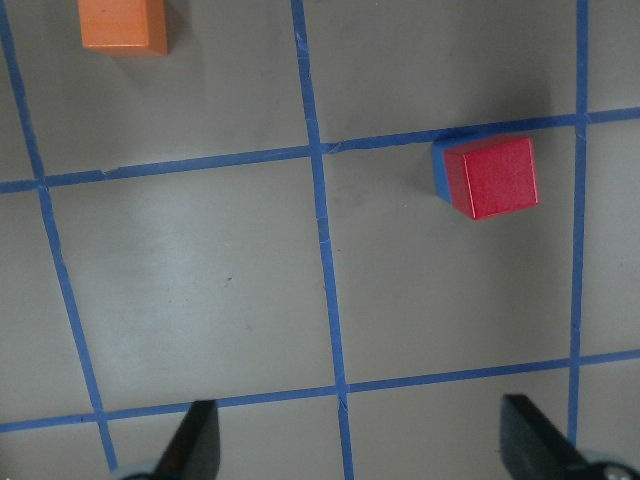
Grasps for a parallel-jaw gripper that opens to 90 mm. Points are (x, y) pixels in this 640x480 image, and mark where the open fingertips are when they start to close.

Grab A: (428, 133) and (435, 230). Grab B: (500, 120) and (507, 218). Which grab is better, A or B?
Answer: B

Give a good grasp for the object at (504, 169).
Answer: [[425, 182], [544, 163]]

